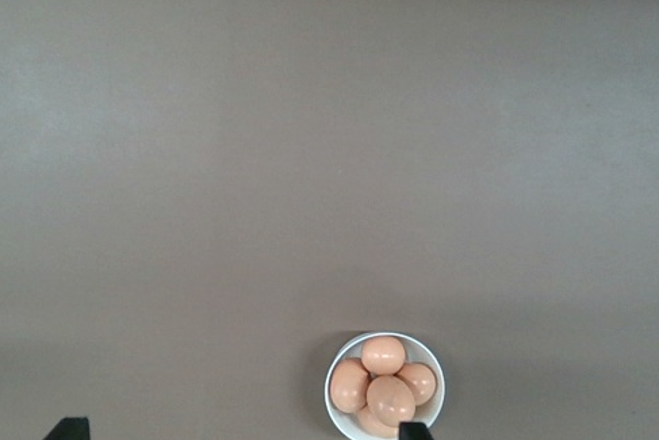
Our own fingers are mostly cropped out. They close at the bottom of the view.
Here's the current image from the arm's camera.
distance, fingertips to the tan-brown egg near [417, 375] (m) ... 0.386
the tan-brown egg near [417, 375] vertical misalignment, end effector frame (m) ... down 0.112
